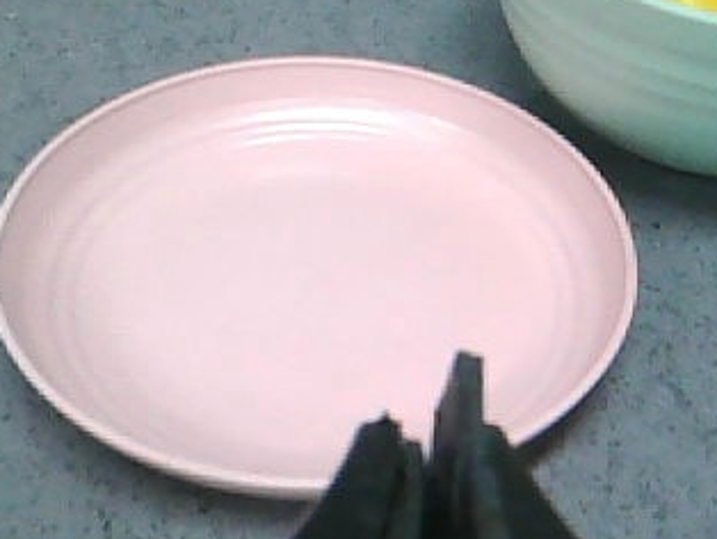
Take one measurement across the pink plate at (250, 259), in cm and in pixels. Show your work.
Actual size ≈ 19.1 cm
Edge pixels: (8, 346), (607, 191)
Size in pixels = √((607 - 8)² + (346 - 191)²) = 619 px
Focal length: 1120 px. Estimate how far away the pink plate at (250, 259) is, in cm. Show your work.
Depth = focal length · actual size / size in pixels = 1120 · 19.1 / 619 = 34.6 cm
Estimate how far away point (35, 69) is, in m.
0.446
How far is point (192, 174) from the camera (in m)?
0.393
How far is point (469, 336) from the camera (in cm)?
34.9
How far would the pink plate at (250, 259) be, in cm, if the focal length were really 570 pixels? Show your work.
Depth = focal length · actual size / size in pixels = 570 · 19.1 / 619 = 17.6 cm
